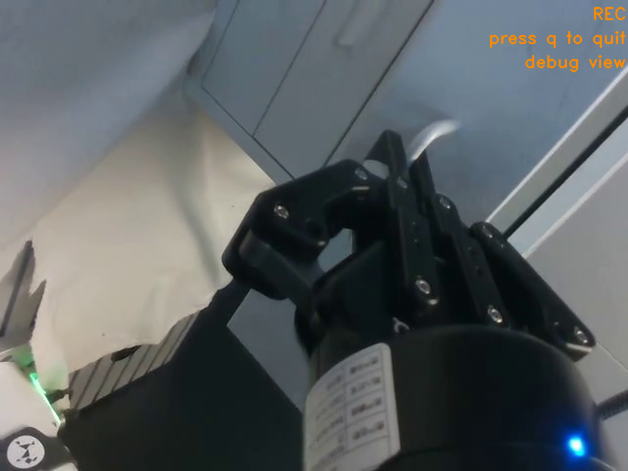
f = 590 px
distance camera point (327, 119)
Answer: roughly 50.4 cm
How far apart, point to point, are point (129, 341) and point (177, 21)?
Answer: roughly 59.1 cm
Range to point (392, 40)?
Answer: roughly 45.3 cm
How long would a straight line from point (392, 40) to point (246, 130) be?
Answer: roughly 16.8 cm
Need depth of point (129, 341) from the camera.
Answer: roughly 96.1 cm
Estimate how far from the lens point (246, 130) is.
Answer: roughly 55.7 cm
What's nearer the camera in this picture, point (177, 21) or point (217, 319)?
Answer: point (177, 21)
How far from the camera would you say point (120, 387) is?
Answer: roughly 112.1 cm
